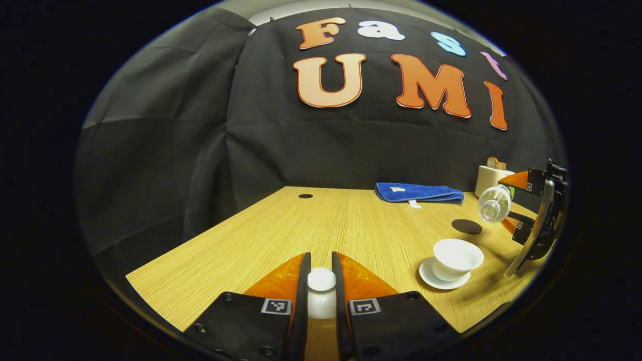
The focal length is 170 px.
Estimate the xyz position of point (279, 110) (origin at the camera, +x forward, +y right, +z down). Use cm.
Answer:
(63.4, -17.4, -34.2)

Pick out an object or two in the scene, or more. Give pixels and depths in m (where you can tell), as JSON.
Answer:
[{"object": "wooden table", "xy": [277, 238], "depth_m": 0.305}, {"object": "folded blue cloth", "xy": [419, 192], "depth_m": 0.549}, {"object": "teacup lid", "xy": [321, 293], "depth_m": 0.083}, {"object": "dark round coaster", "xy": [466, 226]}, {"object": "bottle", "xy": [494, 203]}]

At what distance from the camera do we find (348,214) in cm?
45.7

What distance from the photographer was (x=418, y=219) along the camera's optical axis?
0.388 metres

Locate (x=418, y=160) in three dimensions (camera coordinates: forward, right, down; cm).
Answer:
(59.5, 40.2, -9.8)

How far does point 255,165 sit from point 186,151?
31.8 centimetres

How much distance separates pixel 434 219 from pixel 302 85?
2.428 feet

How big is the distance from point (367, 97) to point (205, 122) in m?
0.647

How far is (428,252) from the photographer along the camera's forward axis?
0.234m

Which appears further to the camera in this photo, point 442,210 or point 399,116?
point 399,116

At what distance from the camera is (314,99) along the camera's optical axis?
61.2 centimetres

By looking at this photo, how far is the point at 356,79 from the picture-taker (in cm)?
55.2

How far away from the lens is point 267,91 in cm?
60.6

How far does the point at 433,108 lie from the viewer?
49.9 cm

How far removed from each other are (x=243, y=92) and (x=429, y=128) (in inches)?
32.37

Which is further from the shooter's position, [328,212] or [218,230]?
[328,212]

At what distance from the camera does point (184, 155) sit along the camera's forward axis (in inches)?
16.54
